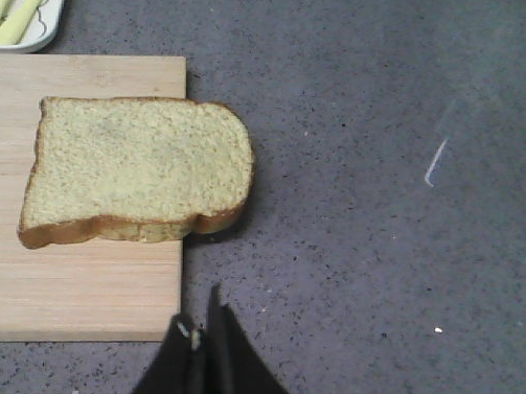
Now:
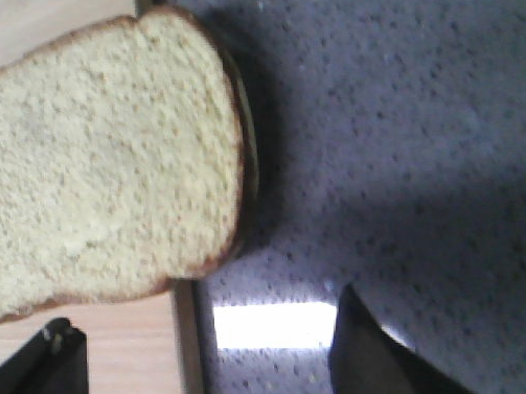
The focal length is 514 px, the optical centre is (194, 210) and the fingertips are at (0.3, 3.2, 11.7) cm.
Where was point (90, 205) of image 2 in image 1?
[146, 172]
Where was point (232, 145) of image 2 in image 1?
[249, 163]
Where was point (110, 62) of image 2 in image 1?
[178, 114]
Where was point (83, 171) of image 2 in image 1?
[145, 155]
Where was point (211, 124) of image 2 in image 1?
[237, 152]
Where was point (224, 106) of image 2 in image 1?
[246, 147]
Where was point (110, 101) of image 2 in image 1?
[173, 129]
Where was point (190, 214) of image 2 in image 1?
[218, 187]
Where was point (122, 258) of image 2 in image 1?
[165, 201]
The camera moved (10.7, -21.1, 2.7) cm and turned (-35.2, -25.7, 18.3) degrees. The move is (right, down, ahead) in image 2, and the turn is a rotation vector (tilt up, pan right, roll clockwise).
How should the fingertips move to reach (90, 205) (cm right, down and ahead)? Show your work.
Match in image 1: (146, 172)
Lens distortion: small
With the camera's turn undone = (146, 172) rotated by (35.2, 25.7, -18.3) degrees = (331, -248)
Parallax in y = -248 - 205 = -453 px
Pixels from centre = -248 - 210 = -458 px
Depth = (focal length * move down - pixels from centre * move ahead) / parallax = (514 * (-21.1) - (-458) * 2.7) / (-453) = (-10845.4 - (-1236.6)) / (-453) = -9608.8 / (-453) = 21.2 cm
Right of the camera = (x - centre x) * depth / focal length = (90 - 194) * 21.2 / 514 = -4.3 cm
Down from the camera = (y - centre y) * depth / focal length = (205 - 210) * 21.2 / 514 = -0.2 cm
From the fingertips = (right, down, depth) - fingertips = (-4.3, -0.2, 21.2) - (0.3, 3.2, 11.7) = (-4.6, -3.4, 9.5) cm
Would closing now pinch that exact spot? no
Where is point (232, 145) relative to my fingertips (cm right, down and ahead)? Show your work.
Match in image 1: (249, 163)
Lens distortion: small
With the camera's turn undone = (249, 163) rotated by (35.2, 25.7, -18.3) degrees = (488, -362)
Parallax in y = -362 - 145 = -507 px
Pixels from centre = -362 - 210 = -572 px
Depth = (focal length * move down - pixels from centre * move ahead) / parallax = (514 * (-21.1) - (-572) * 2.7) / (-507) = (-10845.4 - (-1544.4)) / (-507) = -9301 / (-507) = 18.3 cm
Right of the camera = (x - centre x) * depth / focal length = (232 - 194) * 18.3 / 514 = 1.4 cm
Down from the camera = (y - centre y) * depth / focal length = (145 - 210) * 18.3 / 514 = -2.3 cm
From the fingertips = (right, down, depth) - fingertips = (1.4, -2.3, 18.3) - (0.3, 3.2, 11.7) = (1.1, -5.5, 6.6) cm
Would closing now pinch that exact spot? no
